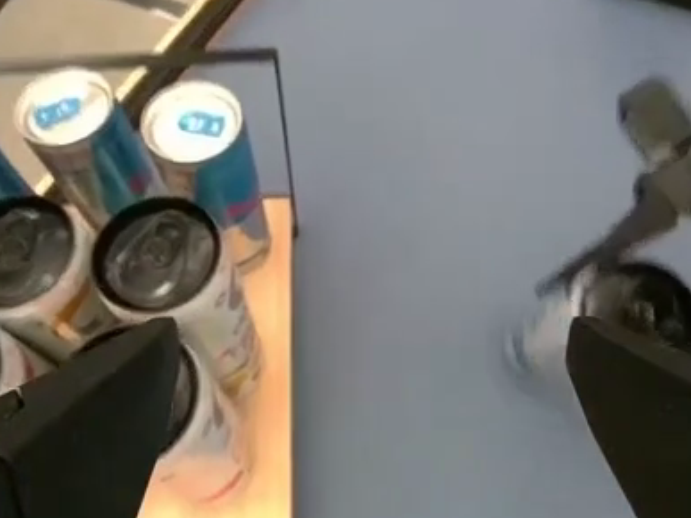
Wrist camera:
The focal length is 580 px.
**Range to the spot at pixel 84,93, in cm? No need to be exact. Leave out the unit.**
30

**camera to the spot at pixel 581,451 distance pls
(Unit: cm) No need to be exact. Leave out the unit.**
41

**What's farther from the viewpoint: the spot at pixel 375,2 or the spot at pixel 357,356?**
spot at pixel 375,2

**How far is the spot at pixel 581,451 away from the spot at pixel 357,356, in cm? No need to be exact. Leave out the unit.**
17

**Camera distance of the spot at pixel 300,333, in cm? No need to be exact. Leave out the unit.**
45

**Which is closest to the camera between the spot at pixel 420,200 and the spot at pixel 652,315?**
spot at pixel 652,315

